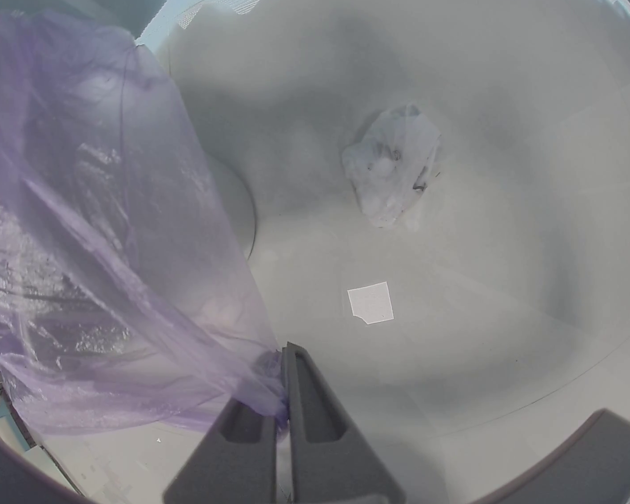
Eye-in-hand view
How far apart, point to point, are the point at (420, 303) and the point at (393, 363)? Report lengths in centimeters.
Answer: 8.3 centimeters
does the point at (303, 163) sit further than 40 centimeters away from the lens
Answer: no
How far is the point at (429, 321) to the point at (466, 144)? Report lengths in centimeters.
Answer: 21.2 centimeters
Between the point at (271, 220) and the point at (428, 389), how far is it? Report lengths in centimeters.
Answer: 30.0 centimeters
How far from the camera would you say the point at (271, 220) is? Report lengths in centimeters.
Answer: 27.0 centimeters
